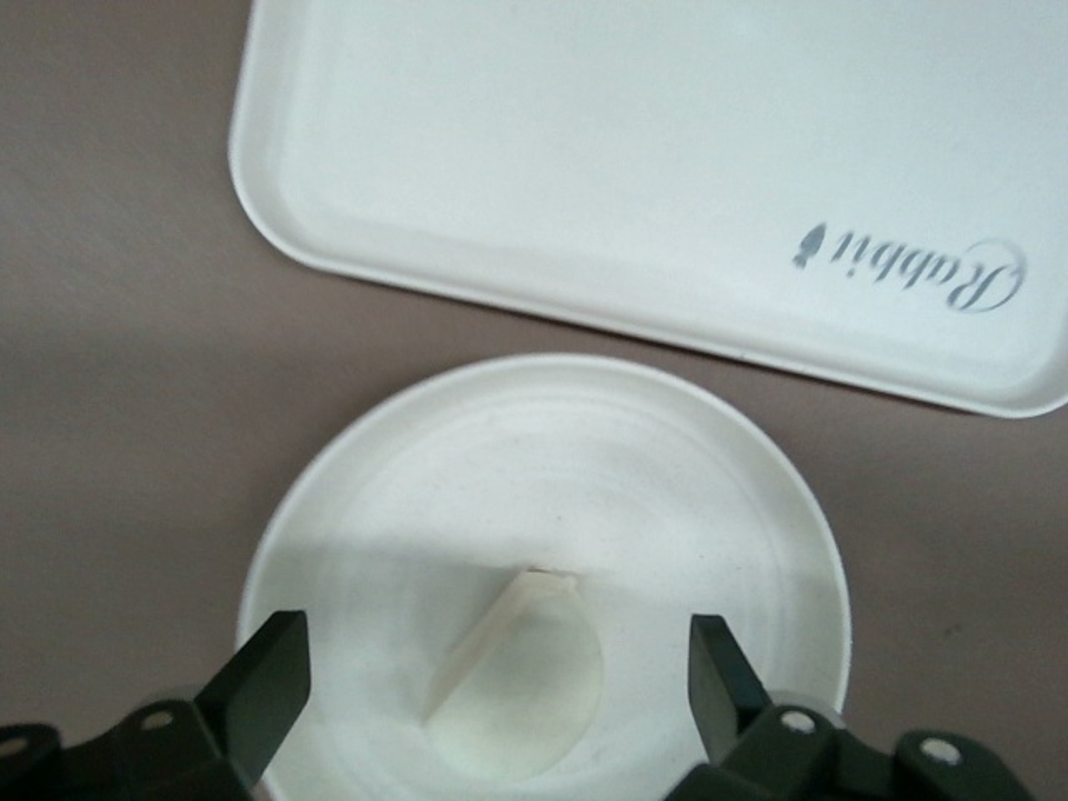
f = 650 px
Operator: Teleop here, how wide is the bun at x=519, y=685 so I can set the jaws?
Robot: The width across the bun at x=519, y=685 works out to 6.5 cm.
Operator: Camera distance of the bun at x=519, y=685?
Robot: Measured from the camera, the bun at x=519, y=685 is 20.8 cm away.
